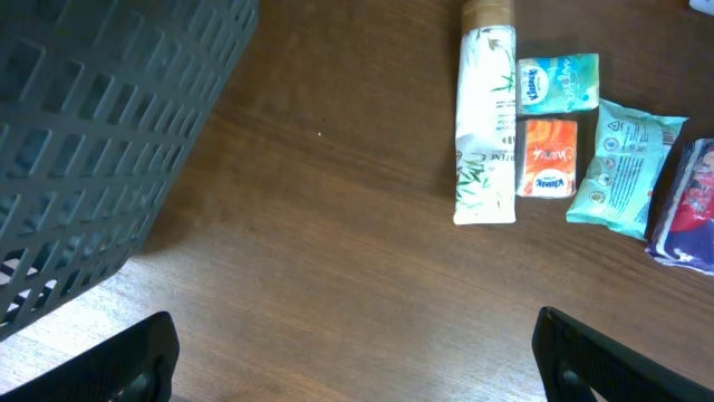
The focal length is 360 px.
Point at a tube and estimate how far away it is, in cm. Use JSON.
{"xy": [486, 70], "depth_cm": 32.8}
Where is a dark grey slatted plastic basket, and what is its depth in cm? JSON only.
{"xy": [117, 66], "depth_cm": 19.8}
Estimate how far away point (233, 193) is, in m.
0.38
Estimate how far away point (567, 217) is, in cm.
36.0
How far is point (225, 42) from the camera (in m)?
0.31
